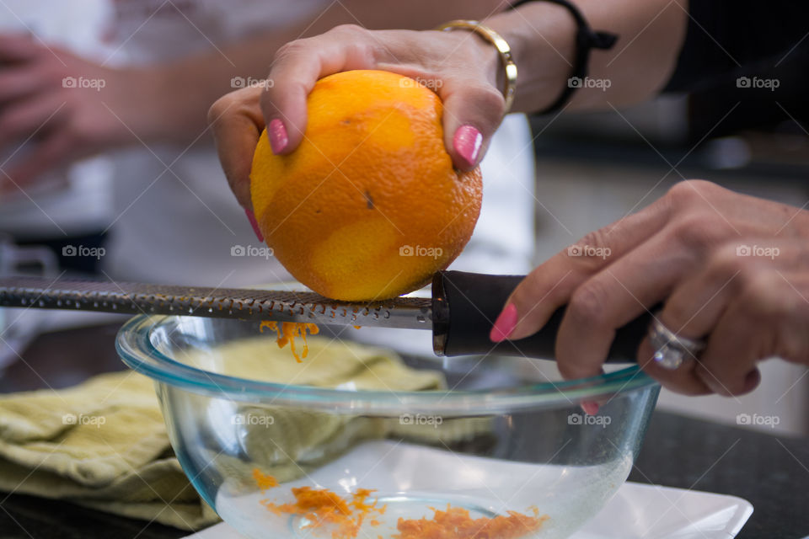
**Question:** How broad is the orange? In mm, please. Answer in a sentence.
**Answer:** In reality, the orange is 85 mm wide.

**Question:** What's the span of the bowl rim along its longest direction? In mm, please. Answer in a sentence.
**Answer:** At full length, the bowl rim measures close to 177 mm.

**Question:** Find the depth of the silver ring on finger. In mm, please. Answer in a sentence.
**Answer:** From the lens, the silver ring on finger is about 350 mm away.

**Question:** Tell me the width of the black zester handle in the real world. In mm, please. Answer in a sentence.
**Answer:** Width-wise, the black zester handle comes in at 27 mm.

